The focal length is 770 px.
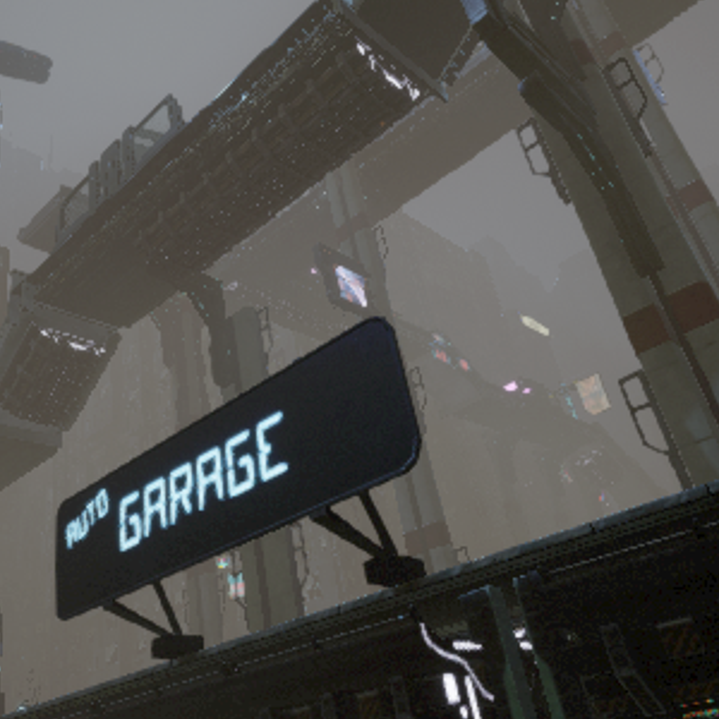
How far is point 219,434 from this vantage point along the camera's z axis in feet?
36.1

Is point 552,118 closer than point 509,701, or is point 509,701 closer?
point 509,701

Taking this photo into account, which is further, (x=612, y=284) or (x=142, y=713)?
(x=612, y=284)

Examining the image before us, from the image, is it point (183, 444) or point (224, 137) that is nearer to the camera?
point (183, 444)

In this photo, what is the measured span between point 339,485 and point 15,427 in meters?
30.8

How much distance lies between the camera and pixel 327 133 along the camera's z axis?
2466 cm

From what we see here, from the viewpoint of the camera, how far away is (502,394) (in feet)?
249

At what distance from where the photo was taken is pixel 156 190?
2751 centimetres

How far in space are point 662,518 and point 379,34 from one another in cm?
1882

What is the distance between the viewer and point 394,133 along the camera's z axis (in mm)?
45392

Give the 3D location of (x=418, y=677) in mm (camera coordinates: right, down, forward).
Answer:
(750, 4388, 11073)

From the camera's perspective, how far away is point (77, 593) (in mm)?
12371

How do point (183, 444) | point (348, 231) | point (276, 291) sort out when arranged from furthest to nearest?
point (276, 291) > point (348, 231) > point (183, 444)

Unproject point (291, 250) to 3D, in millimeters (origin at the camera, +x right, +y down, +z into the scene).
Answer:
(-4904, -7637, 52313)

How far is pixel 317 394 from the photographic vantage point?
32.6 ft

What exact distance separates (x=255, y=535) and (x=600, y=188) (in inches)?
614

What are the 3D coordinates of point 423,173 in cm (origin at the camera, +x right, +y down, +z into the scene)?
(374, -1172, 4806)

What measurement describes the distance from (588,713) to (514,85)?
128 feet

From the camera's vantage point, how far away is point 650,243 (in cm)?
2054

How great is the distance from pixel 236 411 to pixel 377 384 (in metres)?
2.57

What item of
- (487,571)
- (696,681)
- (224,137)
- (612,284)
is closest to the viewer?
(696,681)

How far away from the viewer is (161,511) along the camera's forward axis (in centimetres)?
1145

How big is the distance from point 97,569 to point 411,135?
3771cm
